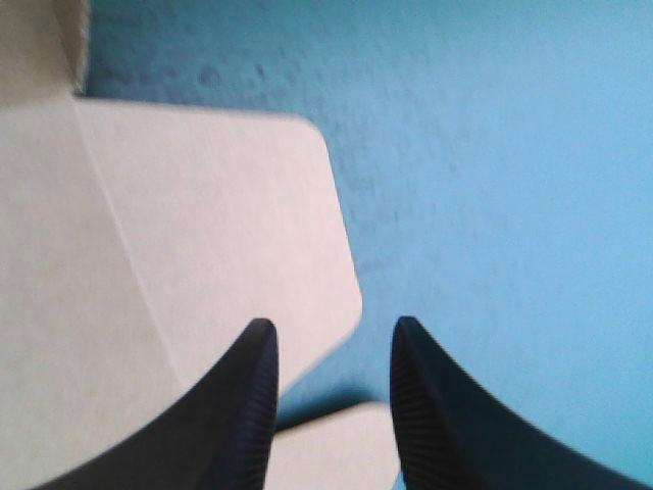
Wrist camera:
**Question:** How far is pixel [549, 313] from where the picture was taken?
**Answer:** 32.0 centimeters

**Question:** whats closer to the camera pixel [507, 197] or pixel [643, 395]
**Answer:** pixel [507, 197]

**Question:** Tell me the distance from the camera to pixel [625, 44].
**Answer:** 32.0 centimeters

**Question:** Looking at this photo, what's the depth of pixel [523, 394]?
**Answer:** 31.9 centimeters

